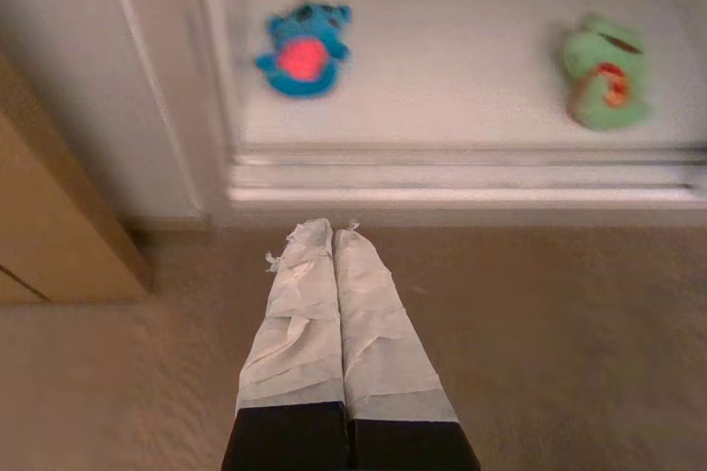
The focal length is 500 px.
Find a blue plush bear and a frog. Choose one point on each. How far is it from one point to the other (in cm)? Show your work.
Blue plush bear: at (298, 68), depth: about 74.3 cm
Frog: at (603, 49), depth: about 72.5 cm
Difference in the image plane: about 45.1 cm
Depth difference = 74.3 - 72.5 = 1.8 cm
Straight-line distance = sqrt(difference in the image plane^2 + depth difference^2) = sqrt(45.1^2 + 1.8^2) = 45.1 cm
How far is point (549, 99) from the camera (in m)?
0.79
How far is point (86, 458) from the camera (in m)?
0.66
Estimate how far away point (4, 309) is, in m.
0.75
